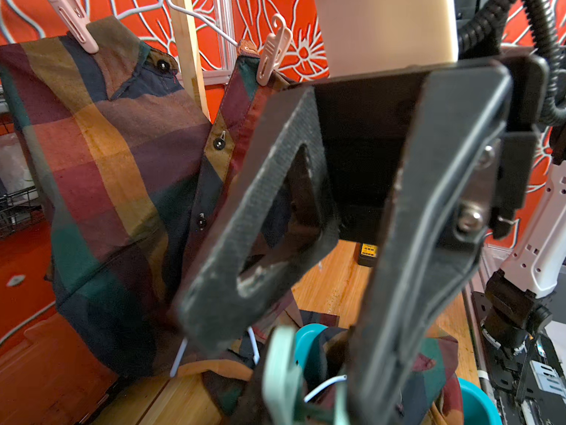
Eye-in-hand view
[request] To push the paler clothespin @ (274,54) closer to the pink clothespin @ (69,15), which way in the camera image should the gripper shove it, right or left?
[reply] left
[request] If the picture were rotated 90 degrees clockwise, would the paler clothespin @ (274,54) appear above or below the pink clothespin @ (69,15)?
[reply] below
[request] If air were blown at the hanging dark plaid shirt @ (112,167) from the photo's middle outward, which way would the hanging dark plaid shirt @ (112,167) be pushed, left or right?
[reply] left
